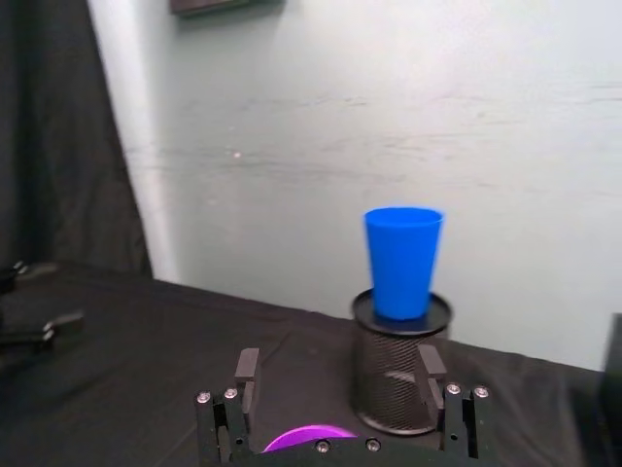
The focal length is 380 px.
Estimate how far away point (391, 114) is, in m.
0.693
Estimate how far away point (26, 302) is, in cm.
58.9
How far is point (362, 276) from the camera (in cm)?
81.0
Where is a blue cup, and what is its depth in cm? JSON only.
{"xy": [402, 233], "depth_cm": 28.0}
